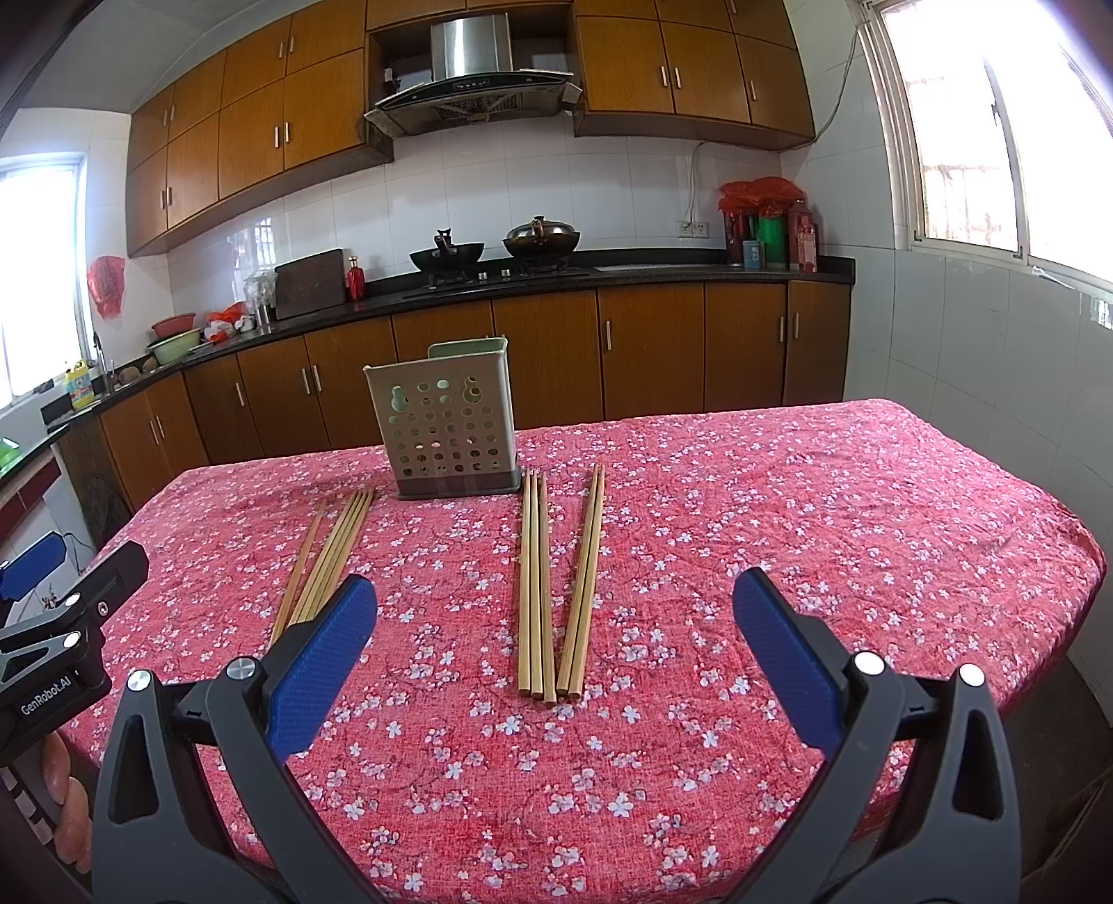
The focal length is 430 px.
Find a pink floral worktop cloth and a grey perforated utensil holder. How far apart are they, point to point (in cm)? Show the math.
Pink floral worktop cloth: pixel (458, 789), depth ≈ 15.5 cm
Grey perforated utensil holder: pixel (442, 409), depth ≈ 37.1 cm
Offset across the image ≈ 20.6 cm
Depth offset = 37.1 − 15.5 = 21.6 cm
Total distance = √(offset across the image² + depth offset²) = √(20.6² + 21.6²) = 29.8 cm
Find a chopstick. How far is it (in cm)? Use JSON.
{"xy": [311, 532], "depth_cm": 35.8}
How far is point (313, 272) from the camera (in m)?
1.721
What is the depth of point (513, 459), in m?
0.405
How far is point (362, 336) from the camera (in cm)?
141.1
